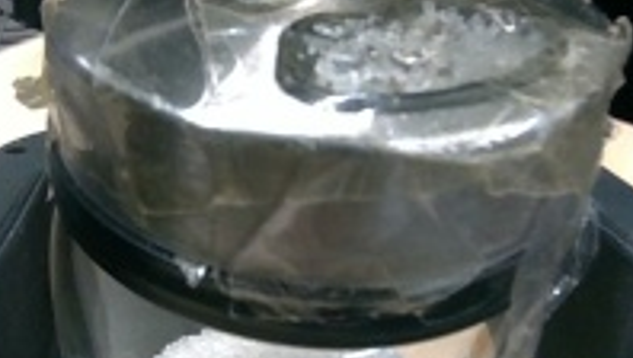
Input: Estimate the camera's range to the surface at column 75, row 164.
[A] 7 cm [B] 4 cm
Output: A
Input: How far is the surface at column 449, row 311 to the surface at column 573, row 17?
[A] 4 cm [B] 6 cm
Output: A
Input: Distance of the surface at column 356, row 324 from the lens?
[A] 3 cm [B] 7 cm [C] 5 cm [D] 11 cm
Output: B
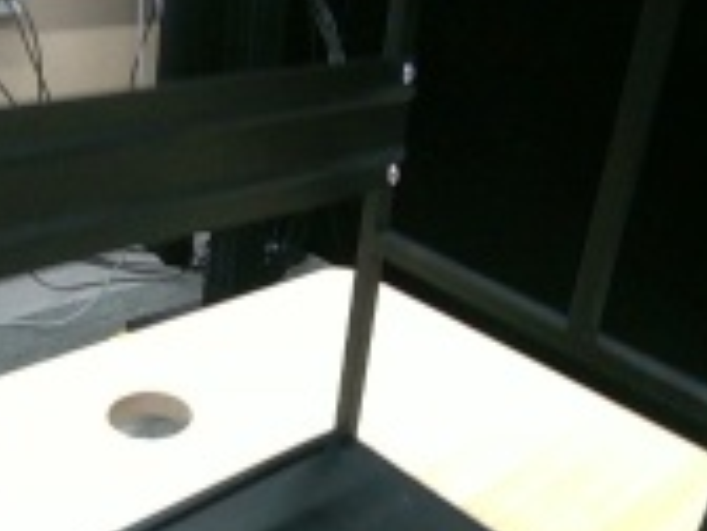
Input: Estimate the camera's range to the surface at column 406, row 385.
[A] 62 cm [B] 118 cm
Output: A
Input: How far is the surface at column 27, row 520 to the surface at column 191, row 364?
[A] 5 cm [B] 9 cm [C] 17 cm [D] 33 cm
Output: C
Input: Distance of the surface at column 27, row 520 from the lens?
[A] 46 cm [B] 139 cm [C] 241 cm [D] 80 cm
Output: A
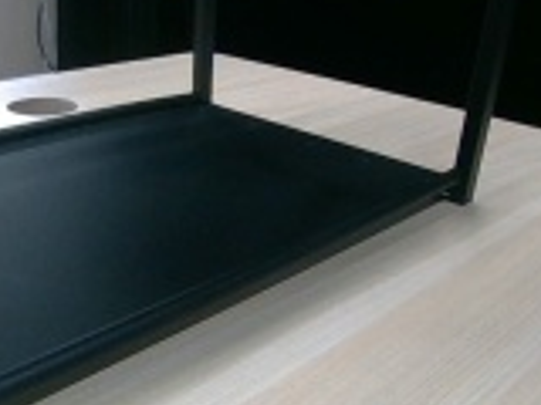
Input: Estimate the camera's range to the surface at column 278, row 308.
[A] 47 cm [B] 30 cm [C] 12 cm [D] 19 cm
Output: B
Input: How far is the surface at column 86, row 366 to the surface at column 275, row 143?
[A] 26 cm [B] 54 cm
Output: A
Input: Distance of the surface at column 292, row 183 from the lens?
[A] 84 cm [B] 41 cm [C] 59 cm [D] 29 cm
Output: B
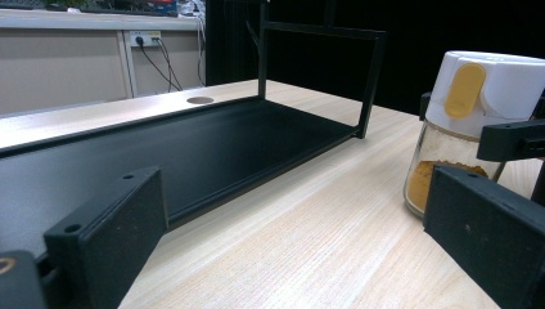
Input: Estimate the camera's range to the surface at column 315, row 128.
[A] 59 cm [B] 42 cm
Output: B
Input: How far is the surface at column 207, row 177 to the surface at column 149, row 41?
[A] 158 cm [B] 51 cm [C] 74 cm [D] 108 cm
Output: A
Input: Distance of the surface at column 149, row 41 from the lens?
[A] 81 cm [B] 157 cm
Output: B
